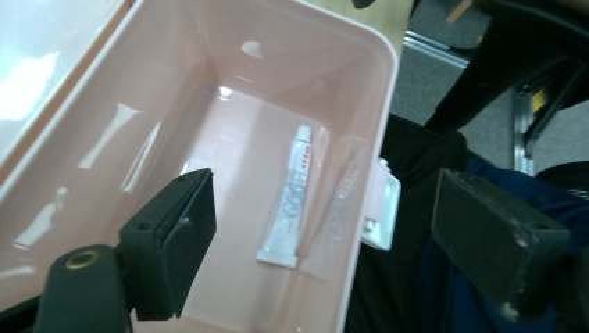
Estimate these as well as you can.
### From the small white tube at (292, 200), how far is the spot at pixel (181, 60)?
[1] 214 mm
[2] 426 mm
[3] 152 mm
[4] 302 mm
[3]

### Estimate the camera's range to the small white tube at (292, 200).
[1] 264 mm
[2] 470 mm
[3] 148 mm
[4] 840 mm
[1]

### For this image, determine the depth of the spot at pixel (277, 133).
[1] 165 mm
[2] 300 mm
[2]

